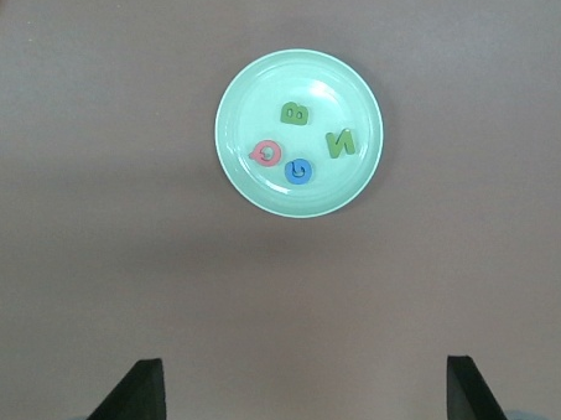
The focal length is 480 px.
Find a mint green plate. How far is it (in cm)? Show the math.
Position in the image: (300, 130)
Edge pixels: (299, 50), (299, 217)
Size in the image = 217 - 50 = 167 px
Physical size ~ 19.8 cm
Distance = focal length * physical size / size in the image = 480 * 19.8 / 167 = 56.9 cm
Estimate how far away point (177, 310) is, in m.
0.641
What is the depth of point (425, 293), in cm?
62.4
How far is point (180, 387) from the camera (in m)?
0.664
